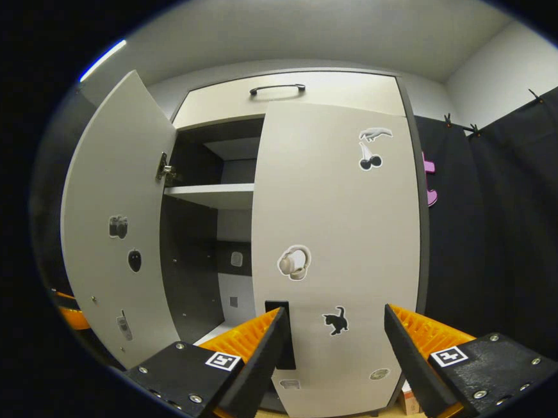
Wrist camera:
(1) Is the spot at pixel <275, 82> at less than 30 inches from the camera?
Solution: yes
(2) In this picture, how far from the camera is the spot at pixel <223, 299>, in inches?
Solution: 25.4 inches
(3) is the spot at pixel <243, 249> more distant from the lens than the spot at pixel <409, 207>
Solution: yes
